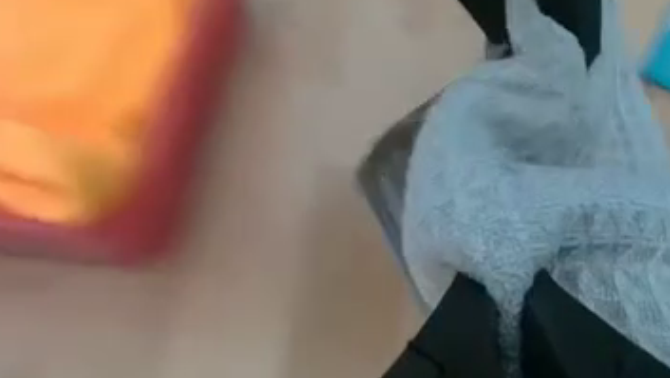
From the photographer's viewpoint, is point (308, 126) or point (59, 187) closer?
point (59, 187)

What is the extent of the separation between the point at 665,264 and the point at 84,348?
240 mm

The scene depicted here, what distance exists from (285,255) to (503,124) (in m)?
0.182

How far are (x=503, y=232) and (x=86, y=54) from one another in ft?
0.727

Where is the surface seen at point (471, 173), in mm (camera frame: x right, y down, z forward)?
(25, -3, 107)

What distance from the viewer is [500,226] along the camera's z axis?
100 mm

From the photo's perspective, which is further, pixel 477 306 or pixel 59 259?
pixel 59 259

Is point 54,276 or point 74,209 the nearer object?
point 74,209

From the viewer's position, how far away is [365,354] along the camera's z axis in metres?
0.262

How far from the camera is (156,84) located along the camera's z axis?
10.13 inches

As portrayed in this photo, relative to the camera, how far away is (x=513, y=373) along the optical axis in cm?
8.9

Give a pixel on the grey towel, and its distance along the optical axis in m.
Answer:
[496,249], 0.097 m

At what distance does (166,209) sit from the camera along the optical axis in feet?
0.890

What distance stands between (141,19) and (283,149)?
83mm

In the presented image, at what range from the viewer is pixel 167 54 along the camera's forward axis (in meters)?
0.265

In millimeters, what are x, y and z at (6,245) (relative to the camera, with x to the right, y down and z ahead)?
(-131, 23, 276)

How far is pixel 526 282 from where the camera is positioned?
93mm

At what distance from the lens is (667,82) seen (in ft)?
1.016
